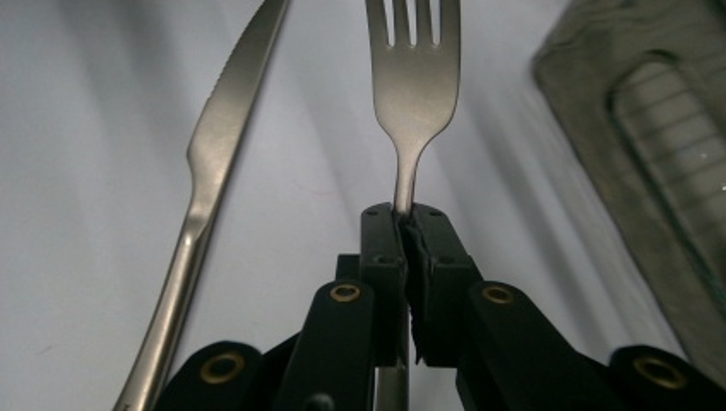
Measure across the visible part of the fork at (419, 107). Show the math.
Physical span ≈ 2.0 cm
Opposite edges: (375, 107), (454, 107)
Span in pixels = 454 − 375 = 79 px
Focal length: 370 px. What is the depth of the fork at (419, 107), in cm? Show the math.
Distance = focal length × physical span ÷ span in pixels = 370 × 2.0 ÷ 79 = 9.4 cm
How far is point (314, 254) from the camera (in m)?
0.150
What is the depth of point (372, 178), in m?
0.153
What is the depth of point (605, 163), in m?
0.131
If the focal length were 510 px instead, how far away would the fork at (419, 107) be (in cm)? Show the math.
Distance = focal length × physical span ÷ span in pixels = 510 × 2.0 ÷ 79 = 12.9 cm
